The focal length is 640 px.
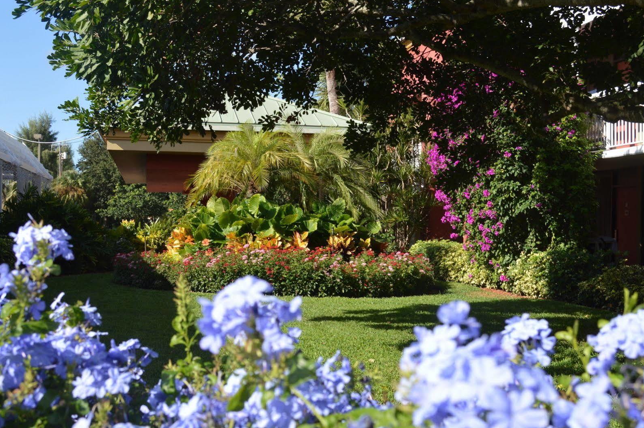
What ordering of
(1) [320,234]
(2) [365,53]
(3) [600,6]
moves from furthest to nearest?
(1) [320,234] → (2) [365,53] → (3) [600,6]

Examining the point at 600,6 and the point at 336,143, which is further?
the point at 336,143

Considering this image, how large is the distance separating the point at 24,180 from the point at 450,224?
48.0 feet

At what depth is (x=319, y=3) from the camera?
309 inches

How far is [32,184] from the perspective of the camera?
17.3 m

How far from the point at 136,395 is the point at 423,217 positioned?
1693cm

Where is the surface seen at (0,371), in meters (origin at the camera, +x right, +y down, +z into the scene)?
(-0.78, 0.38, 1.52)

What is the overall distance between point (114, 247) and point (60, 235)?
52.5 ft

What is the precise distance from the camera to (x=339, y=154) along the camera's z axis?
1570cm

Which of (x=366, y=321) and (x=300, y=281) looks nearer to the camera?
(x=366, y=321)

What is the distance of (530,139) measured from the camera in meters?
12.0

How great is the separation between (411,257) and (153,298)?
5.21 m

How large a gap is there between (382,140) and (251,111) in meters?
3.05

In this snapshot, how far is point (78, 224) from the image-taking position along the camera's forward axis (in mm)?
16409

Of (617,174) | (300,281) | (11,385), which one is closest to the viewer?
(11,385)

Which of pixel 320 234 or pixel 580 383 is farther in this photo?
pixel 320 234

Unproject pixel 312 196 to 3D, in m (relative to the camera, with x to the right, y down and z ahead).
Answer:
(-0.24, -0.44, 15.93)

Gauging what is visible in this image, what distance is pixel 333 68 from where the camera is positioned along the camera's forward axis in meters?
8.37

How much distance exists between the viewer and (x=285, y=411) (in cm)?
135

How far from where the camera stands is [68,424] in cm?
163

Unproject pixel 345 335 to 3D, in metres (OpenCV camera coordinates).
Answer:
(0.28, 1.44, 7.57)

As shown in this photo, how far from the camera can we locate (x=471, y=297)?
11.6 meters

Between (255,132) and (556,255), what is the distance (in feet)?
24.3
